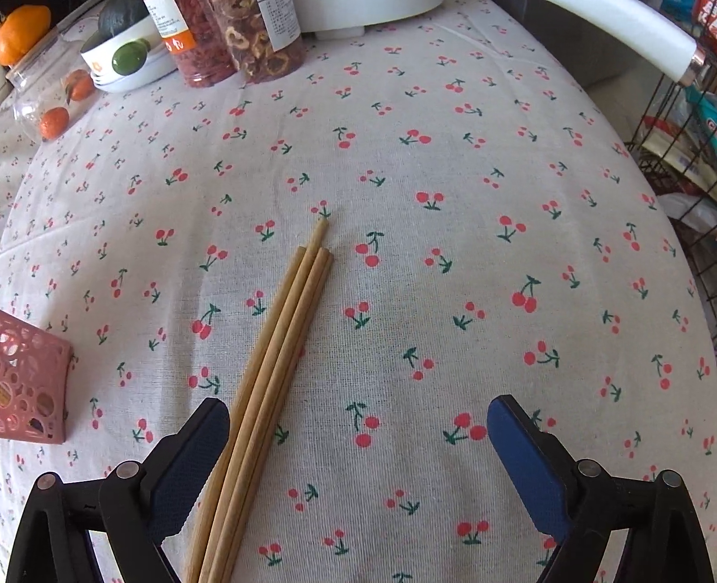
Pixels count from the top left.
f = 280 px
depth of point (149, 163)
18.7 centimeters
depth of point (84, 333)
15.0 centimeters
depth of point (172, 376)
13.8 centimeters
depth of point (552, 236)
14.4 centimeters
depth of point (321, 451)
12.3 centimeters
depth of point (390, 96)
18.5 centimeters
